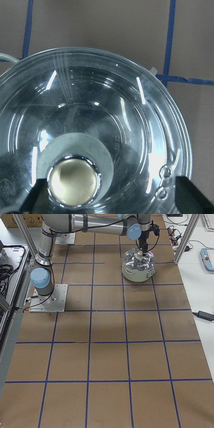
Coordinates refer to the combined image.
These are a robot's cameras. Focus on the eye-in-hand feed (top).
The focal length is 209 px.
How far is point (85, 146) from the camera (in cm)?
17.9
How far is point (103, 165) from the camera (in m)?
0.18
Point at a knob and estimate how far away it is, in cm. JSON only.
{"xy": [73, 180], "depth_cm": 16.1}
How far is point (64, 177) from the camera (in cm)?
16.0
